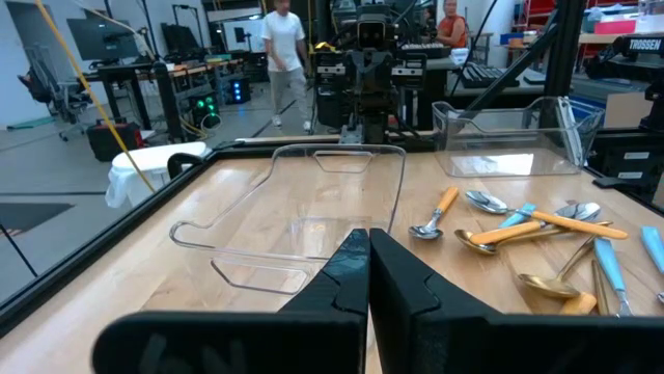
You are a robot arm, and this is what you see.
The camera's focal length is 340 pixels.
### Is the spoon at (427,233) offset to the left relative to the end effector?
[1] No
[2] Yes
[1] No

### To line up with the orange handle at (501,234), should the gripper head left or head right?
[1] right
[2] left
[1] right

